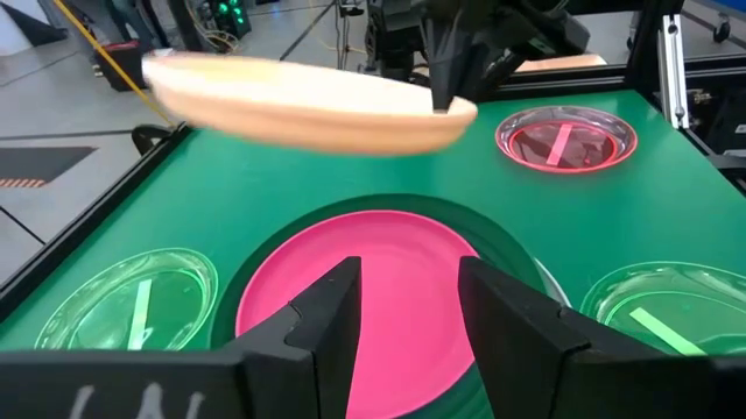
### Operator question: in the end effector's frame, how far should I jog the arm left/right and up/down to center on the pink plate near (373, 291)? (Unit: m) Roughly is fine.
0.01 m left, 0.11 m down.

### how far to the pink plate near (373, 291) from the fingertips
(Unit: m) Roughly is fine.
0.21 m.

